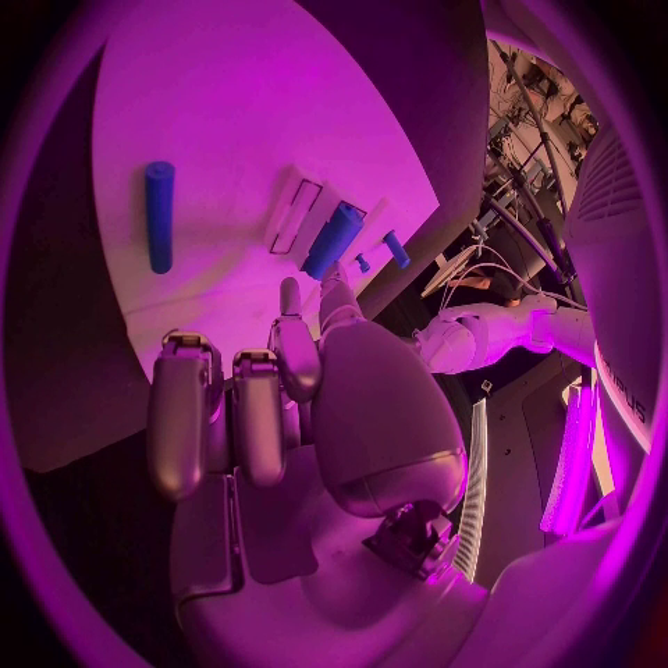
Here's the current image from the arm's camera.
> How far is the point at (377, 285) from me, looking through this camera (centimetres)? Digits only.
47.1
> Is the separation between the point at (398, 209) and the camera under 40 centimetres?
Yes.
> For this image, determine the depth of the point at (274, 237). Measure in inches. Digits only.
5.0
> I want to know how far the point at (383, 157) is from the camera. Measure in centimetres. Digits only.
13.2
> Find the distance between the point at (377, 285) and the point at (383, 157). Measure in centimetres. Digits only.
34.9
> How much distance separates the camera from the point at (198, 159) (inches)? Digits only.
2.5
